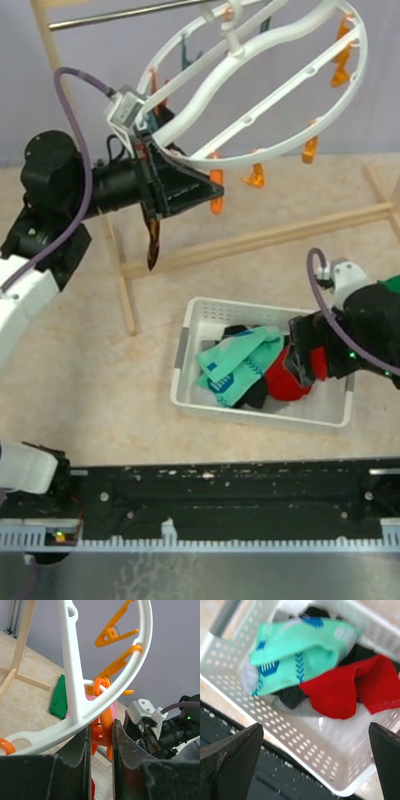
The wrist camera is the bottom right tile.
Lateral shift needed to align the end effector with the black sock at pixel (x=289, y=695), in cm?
4.5 cm to the left.
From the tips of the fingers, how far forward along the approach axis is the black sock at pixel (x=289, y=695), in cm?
11.2 cm.
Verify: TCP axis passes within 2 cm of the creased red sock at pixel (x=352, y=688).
Nope.
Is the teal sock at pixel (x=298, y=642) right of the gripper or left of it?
Left.
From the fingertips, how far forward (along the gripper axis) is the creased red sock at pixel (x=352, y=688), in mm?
73 mm.
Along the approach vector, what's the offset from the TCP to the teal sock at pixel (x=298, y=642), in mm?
137 mm.
